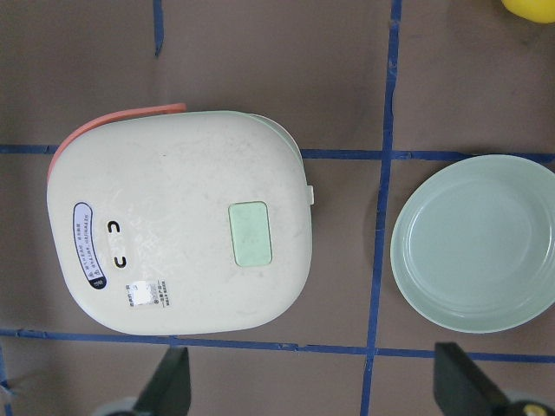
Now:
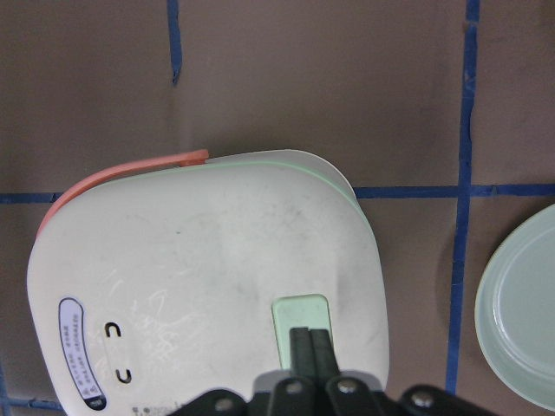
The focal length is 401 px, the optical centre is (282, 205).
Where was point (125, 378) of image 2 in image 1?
[121, 263]
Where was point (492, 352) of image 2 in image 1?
[403, 282]
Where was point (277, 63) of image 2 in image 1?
[242, 45]
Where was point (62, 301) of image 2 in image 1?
[76, 204]
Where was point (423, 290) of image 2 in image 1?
[354, 234]
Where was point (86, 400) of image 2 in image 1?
[90, 281]
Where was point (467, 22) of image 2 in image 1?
[392, 20]
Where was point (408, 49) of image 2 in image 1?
[346, 40]
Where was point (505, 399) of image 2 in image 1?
[415, 324]
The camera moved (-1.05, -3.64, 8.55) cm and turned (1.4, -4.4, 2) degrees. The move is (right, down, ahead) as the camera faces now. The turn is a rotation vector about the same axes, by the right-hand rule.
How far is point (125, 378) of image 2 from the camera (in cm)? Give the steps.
Same point in image 1: (121, 263)
Lens distortion: small
Corrected for the turn = (121, 263) rotated by (-1.4, 4.4, -2) degrees = (157, 276)
Parallax in y = 276 - 378 = -102 px
Pixels from centre = 276 - 205 = 71 px
Depth = (focal length * move down - pixels from centre * move ahead) / parallax = (401 * (-3.64) - 71 * 8.55) / (-102) = (-1459.64 - 607.05) / (-102) = -2066.69 / (-102) = 20.3 cm
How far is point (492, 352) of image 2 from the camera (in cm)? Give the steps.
Same point in image 1: (403, 282)
Lens distortion: small
Corrected for the turn = (403, 282) rotated by (-1.4, 4.4, -2) degrees = (441, 289)
Parallax in y = 289 - 352 = -63 px
Pixels from centre = 289 - 205 = 84 px
Depth = (focal length * move down - pixels from centre * move ahead) / parallax = (401 * (-3.64) - 84 * 8.55) / (-63) = (-1459.64 - 718.2) / (-63) = -2177.84 / (-63) = 34.6 cm
